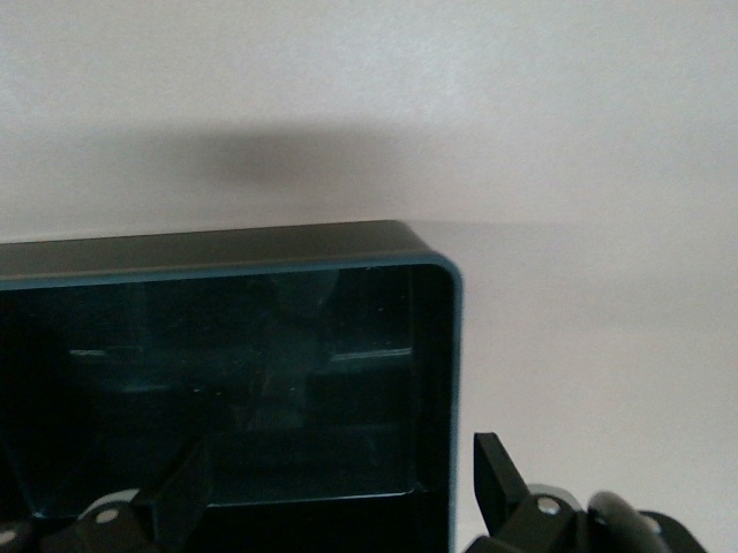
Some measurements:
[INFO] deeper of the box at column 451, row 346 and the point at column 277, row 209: The point at column 277, row 209
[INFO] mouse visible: NO
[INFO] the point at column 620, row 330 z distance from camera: 30.2 cm
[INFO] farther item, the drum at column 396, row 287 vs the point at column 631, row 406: Drum not visible
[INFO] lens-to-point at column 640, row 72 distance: 24.5 cm
